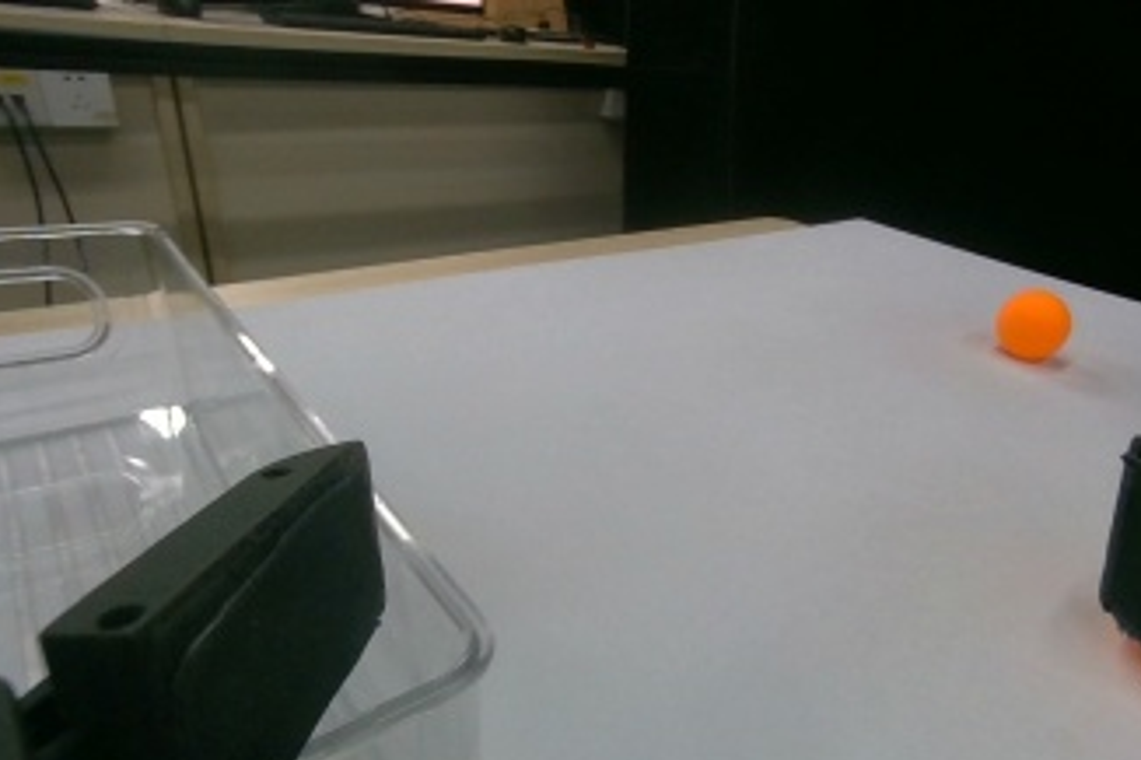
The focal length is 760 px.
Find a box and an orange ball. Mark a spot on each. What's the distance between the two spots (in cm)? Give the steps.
Box: at (110, 404), depth ≈ 28.5 cm
Orange ball: at (1034, 323), depth ≈ 42.4 cm
Difference across the image ≈ 42.0 cm
Depth difference = 42.4 - 28.5 = 13.9 cm
Total distance = √(difference across the image² + depth difference²) = √(42.0² + 13.9²) = 44.2 cm
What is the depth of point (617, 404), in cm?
34.2
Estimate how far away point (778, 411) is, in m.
0.35
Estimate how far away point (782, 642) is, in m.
0.22
